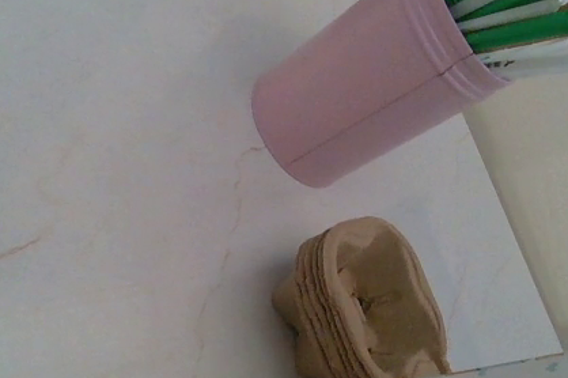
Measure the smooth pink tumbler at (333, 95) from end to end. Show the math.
Physical span: about 15.2 cm
Edges: (263, 138), (454, 23)
Span in the image = sqrt((454 - 263)^2 + (138 - 23)^2) = 223 px
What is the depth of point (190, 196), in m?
0.339
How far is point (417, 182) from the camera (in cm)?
55.8
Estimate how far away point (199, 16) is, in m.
0.410
